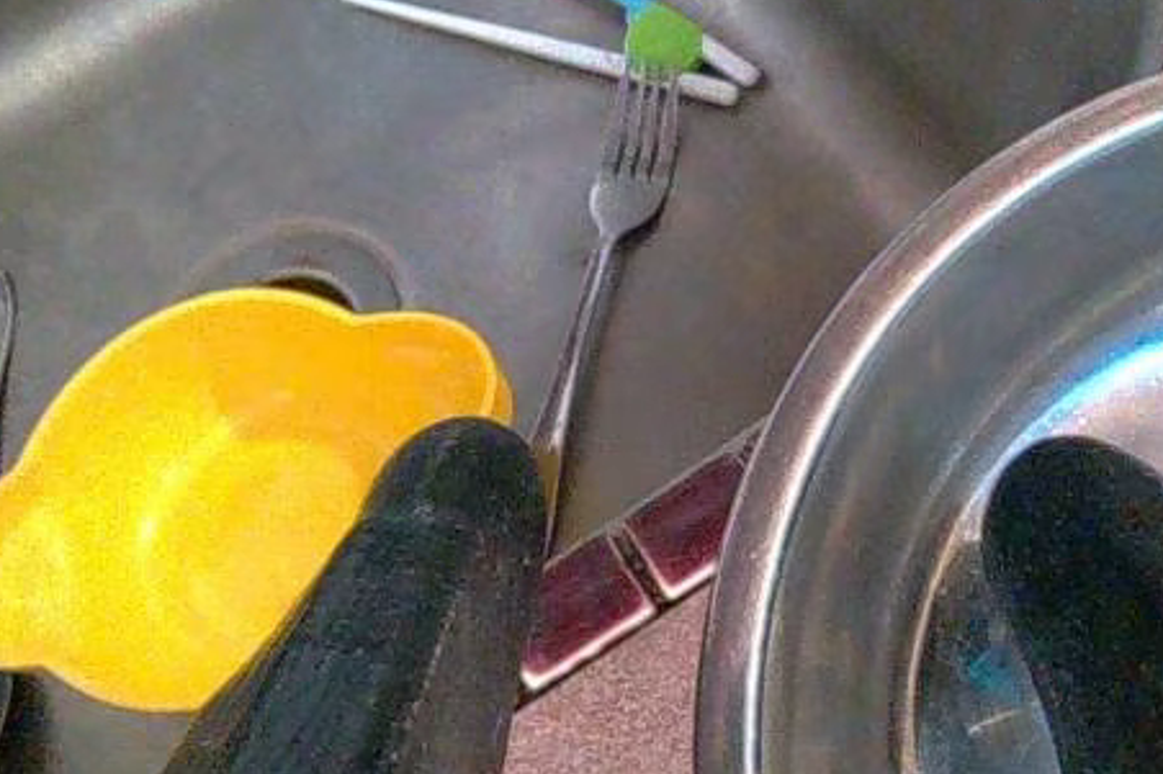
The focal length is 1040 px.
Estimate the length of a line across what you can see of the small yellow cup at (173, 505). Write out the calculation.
Actual size ≈ 12.1 cm
Opposite edges: (0, 669), (377, 314)
Apparent size = √((377 − 0)² + (669 − 314)²) = 518 px
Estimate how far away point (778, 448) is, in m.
0.110
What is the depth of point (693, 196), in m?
0.331
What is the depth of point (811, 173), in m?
0.321
